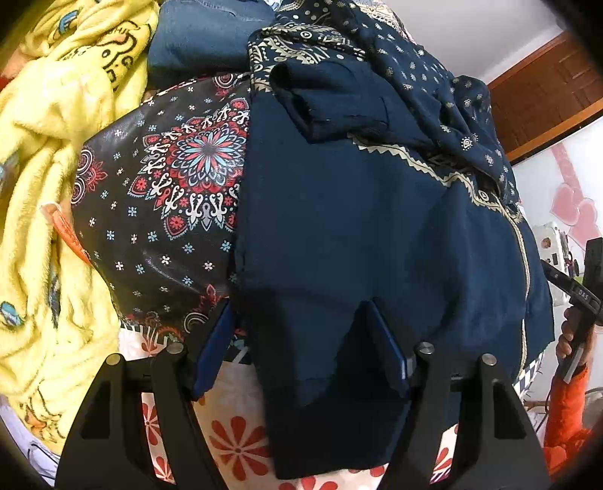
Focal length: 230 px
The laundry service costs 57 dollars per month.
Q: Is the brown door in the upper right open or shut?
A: The brown door looks shut.
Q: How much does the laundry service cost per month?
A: The laundry service costs 57 dollars per month.
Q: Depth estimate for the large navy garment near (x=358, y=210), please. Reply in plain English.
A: The large navy garment near (x=358, y=210) lies at roughly 12.7cm from the camera.
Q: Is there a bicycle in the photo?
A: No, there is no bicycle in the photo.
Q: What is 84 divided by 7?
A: It is 12.
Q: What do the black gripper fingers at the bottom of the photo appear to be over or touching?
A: They are over the dark navy and patterned fabrics, and may be touching them.
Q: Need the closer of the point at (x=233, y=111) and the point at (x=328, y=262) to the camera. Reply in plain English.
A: From the camera's viewpoint, the closer of the point at (x=233, y=111) and the point at (x=328, y=262) is the point at (x=328, y=262).
